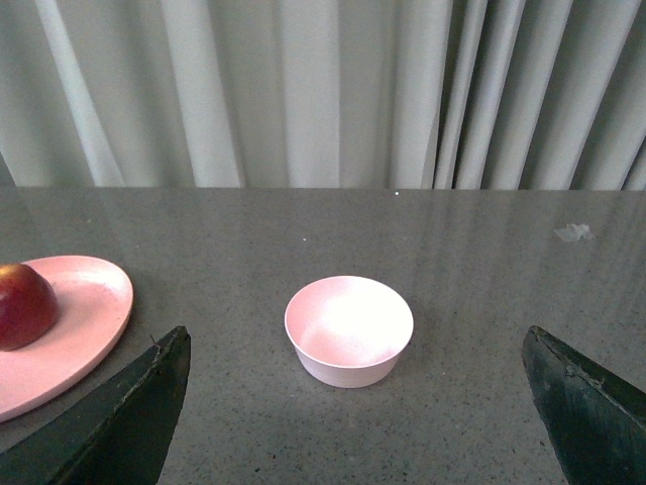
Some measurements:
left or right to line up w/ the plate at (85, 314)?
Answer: left
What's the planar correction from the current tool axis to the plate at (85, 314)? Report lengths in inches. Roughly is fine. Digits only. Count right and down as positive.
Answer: -11, 8
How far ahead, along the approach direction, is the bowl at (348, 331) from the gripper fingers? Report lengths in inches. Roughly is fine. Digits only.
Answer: 10
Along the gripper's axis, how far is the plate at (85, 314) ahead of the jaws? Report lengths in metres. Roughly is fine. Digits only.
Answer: 0.26
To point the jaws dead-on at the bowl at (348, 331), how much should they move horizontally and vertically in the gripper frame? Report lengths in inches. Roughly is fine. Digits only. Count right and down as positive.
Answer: 1, 9
